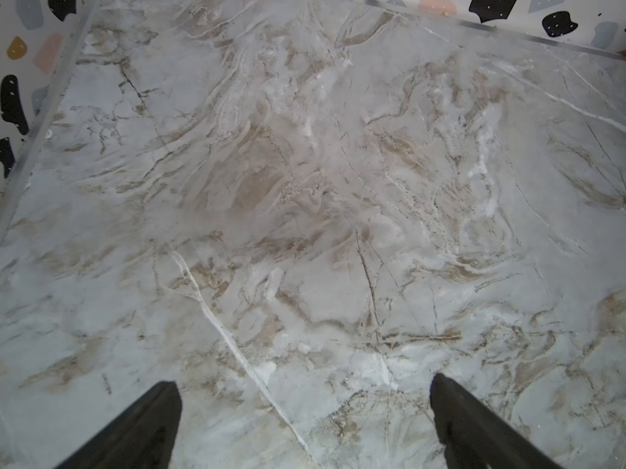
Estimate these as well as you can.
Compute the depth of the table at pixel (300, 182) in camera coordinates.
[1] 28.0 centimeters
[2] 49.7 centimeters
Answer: 1
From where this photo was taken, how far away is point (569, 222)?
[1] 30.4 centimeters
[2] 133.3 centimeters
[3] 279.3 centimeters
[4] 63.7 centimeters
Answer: 1
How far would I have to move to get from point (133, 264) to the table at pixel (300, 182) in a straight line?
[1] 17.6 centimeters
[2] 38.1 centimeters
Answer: 1
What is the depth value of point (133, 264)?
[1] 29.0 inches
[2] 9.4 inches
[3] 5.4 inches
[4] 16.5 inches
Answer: 2
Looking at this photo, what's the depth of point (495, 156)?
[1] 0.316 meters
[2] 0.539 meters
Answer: 1
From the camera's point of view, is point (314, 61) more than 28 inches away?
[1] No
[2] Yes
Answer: 1
